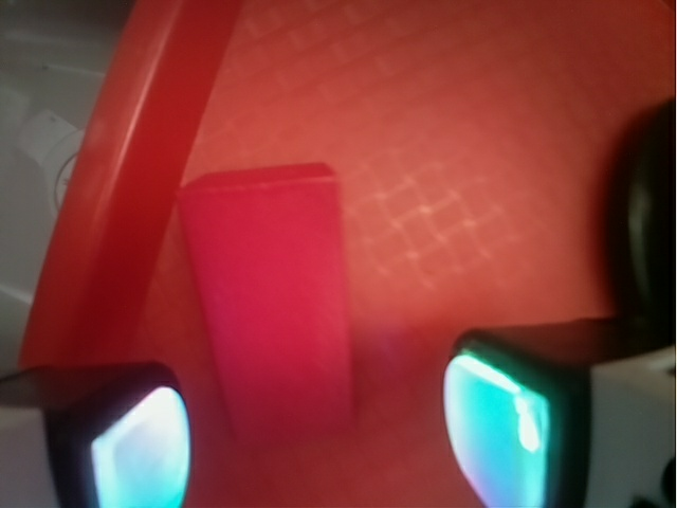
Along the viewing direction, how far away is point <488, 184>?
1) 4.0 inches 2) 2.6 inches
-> 1
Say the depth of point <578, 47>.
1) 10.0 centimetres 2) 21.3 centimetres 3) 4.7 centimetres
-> 1
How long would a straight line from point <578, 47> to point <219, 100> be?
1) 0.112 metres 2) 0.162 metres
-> 1
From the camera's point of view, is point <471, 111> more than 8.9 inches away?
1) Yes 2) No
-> 2
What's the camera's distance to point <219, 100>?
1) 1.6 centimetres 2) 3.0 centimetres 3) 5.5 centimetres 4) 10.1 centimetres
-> 4
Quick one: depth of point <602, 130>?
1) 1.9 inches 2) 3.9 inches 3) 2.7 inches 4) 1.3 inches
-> 2
